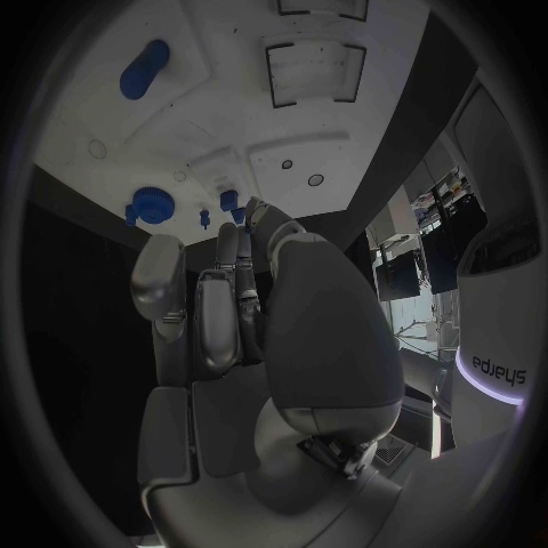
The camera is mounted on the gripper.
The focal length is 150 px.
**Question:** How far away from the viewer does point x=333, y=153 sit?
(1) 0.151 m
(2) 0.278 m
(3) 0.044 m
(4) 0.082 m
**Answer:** (1)

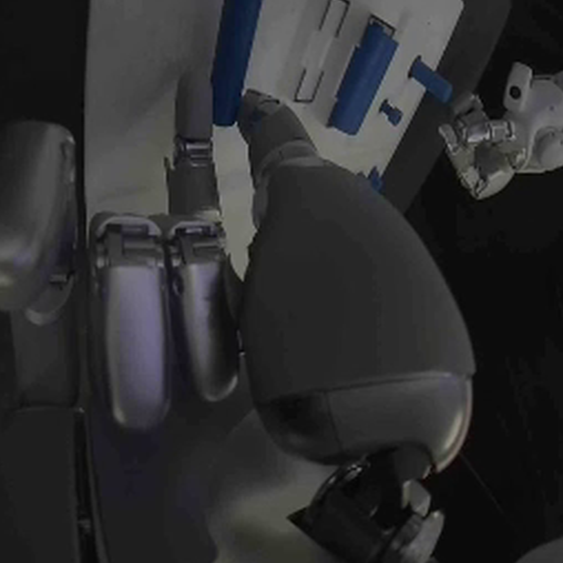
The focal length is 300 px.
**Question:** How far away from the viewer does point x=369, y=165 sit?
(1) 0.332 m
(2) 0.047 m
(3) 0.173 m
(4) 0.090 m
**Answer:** (1)

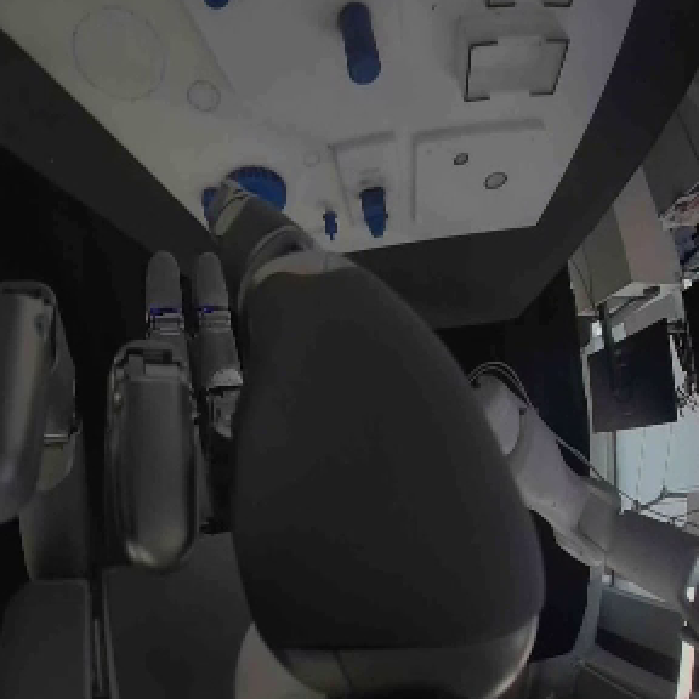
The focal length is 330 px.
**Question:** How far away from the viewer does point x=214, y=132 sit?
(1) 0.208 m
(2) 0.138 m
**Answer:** (1)

